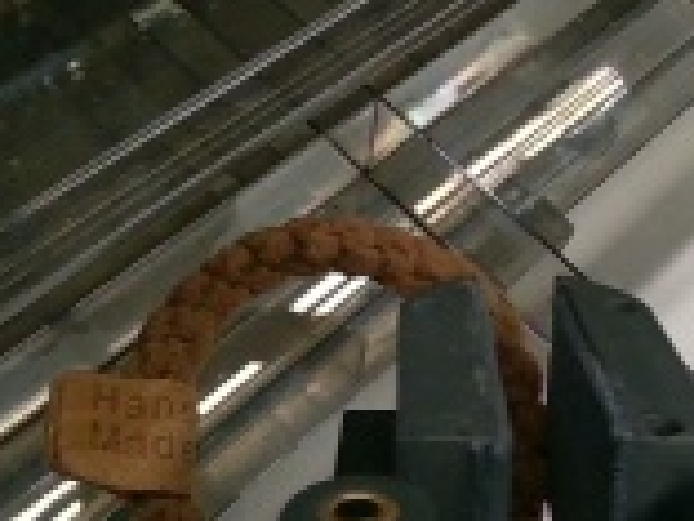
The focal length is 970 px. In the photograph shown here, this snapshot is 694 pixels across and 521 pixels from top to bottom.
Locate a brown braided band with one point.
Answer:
(255, 411)

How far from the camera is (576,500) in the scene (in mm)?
85

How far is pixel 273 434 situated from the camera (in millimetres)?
203

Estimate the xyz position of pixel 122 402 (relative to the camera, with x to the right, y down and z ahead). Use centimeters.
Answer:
(-2.2, 1.4, 9.9)

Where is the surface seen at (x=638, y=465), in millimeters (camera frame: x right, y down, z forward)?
(23, 16, 73)

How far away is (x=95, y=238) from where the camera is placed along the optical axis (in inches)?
4.22

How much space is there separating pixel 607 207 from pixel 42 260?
16.5 cm

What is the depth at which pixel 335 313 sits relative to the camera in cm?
21.7

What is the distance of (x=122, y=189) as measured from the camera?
0.108m

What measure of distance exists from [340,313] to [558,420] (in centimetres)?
12.7

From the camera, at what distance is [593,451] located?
3.15 inches

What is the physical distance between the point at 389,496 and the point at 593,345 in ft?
0.090

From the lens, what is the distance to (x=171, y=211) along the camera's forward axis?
0.114 metres

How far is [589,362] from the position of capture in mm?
86
